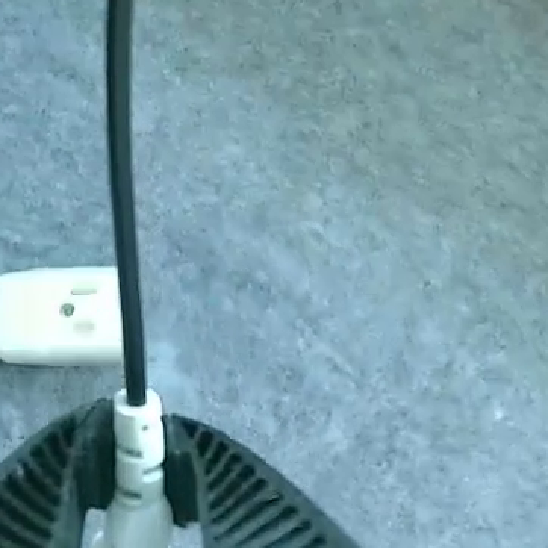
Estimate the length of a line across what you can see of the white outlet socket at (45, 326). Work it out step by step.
Actual size ≈ 3.2 cm
Opposite edges: (44, 268), (47, 365)
Apparent size = √((47 − 44)² + (365 − 268)²) = 97 px
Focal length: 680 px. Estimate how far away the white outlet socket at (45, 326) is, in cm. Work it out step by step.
Depth = focal length × actual size / apparent size = 680 × 3.2 / 97 = 22.4 cm
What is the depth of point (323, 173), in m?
0.275
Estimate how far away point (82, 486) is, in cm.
10.7
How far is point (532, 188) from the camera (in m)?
0.284
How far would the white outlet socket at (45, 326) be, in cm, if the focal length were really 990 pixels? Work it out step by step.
Depth = focal length × actual size / apparent size = 990 × 3.2 / 97 = 32.7 cm
